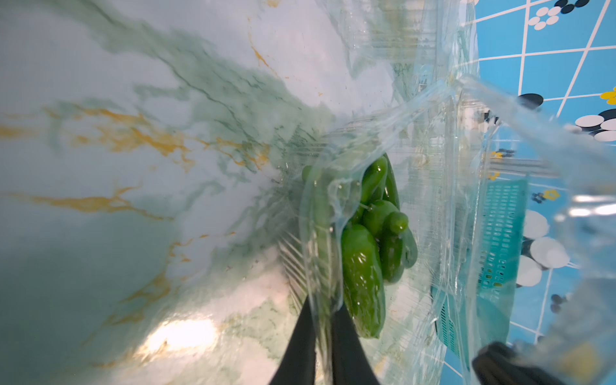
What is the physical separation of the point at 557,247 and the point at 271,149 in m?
0.841

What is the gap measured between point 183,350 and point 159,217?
0.182ft

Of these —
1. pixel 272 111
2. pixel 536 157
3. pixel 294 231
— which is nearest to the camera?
pixel 272 111

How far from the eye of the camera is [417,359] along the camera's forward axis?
37.7cm

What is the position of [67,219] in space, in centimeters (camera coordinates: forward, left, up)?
(6.7, 6.9, -0.7)

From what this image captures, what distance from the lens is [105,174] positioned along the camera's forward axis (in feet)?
0.233

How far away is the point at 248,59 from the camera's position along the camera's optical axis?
0.095 m

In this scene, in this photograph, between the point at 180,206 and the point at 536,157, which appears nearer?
the point at 180,206

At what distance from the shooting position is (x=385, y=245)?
124 millimetres

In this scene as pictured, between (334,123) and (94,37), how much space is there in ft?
0.361

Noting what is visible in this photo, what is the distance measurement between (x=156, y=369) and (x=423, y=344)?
1.480 feet

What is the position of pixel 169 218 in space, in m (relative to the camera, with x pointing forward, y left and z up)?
(0.085, 0.052, -0.009)

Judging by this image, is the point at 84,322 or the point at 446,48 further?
the point at 446,48

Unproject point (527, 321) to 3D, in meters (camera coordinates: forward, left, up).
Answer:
(0.550, -0.570, -0.315)

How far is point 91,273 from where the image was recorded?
73 mm

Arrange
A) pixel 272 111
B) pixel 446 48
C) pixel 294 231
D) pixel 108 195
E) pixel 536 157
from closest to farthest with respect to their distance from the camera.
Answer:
pixel 108 195 < pixel 272 111 < pixel 294 231 < pixel 446 48 < pixel 536 157

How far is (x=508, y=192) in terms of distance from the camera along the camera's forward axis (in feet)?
1.366

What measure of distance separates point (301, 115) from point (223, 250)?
0.248 ft

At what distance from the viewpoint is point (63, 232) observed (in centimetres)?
6.7

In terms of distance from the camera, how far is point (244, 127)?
0.099 meters

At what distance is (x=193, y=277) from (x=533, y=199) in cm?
90.0

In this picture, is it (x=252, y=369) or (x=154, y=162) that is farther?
(x=252, y=369)

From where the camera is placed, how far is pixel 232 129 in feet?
0.313
